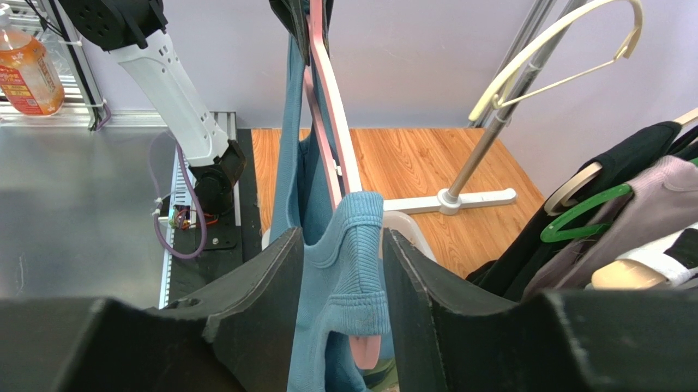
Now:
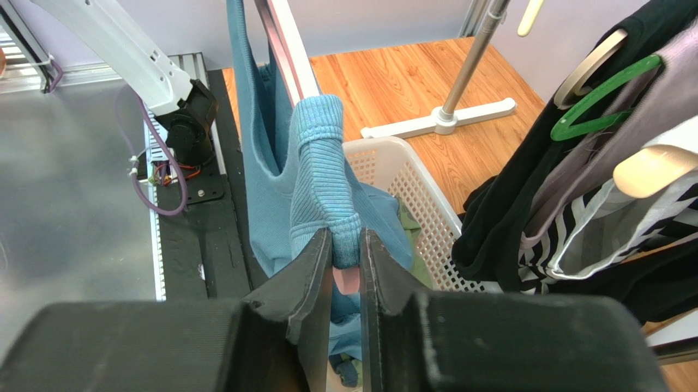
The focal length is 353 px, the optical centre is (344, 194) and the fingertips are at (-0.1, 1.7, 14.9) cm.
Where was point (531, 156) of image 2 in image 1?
[524, 251]
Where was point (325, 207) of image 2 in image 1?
[362, 281]
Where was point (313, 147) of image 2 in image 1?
[359, 230]
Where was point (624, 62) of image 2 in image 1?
[601, 186]
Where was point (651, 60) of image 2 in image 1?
[623, 188]
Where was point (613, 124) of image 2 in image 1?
[596, 233]
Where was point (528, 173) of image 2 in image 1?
[520, 266]
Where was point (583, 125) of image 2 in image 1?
[569, 231]
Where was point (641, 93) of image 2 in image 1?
[619, 211]
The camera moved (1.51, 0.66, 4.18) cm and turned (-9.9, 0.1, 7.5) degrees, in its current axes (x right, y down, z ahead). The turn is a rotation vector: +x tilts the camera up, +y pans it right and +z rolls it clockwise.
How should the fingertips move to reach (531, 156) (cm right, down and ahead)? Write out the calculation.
Same point in image 1: (524, 251)
Lens distortion: small, but the parallax is too slight for a reliable depth
Depth by eye ~ 30.2 cm
Right of the camera ~ 16.2 cm
Down from the camera ~ -3.3 cm
Offset = (right, down, depth) - fingertips = (16.2, -3.3, 30.2) - (-0.1, 1.7, 14.9) = (16.3, -5.0, 15.3) cm
If I closed now, would that point be between the fingertips? no
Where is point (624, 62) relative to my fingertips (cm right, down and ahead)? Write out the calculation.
Same point in image 1: (601, 186)
Lens distortion: small, but the parallax is too slight for a reliable depth
Depth by eye ~ 22.1 cm
Right of the camera ~ 17.8 cm
Down from the camera ~ -8.4 cm
Offset = (right, down, depth) - fingertips = (17.8, -8.4, 22.1) - (-0.1, 1.7, 14.9) = (17.9, -10.1, 7.2) cm
If I closed now, would that point be between the fingertips? no
